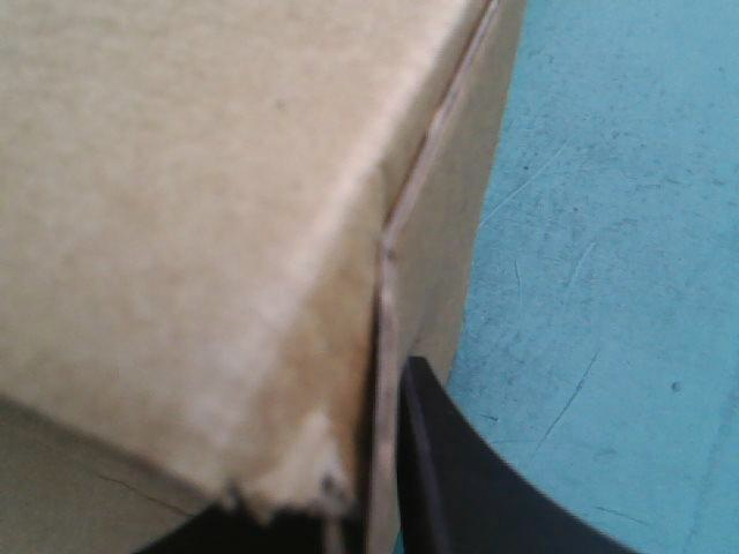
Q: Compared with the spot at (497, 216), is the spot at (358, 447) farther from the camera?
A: No.
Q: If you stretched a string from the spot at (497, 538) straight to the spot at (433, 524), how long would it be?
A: The distance is about 0.7cm.
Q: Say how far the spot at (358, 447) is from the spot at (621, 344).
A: I'd say 18.3cm.
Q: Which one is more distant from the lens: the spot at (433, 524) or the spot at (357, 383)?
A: The spot at (357, 383).
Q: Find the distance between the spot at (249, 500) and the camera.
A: Somewhere near 7.0cm.
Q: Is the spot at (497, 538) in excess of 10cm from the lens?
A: No.
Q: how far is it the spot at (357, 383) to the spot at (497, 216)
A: I get 18.9cm.
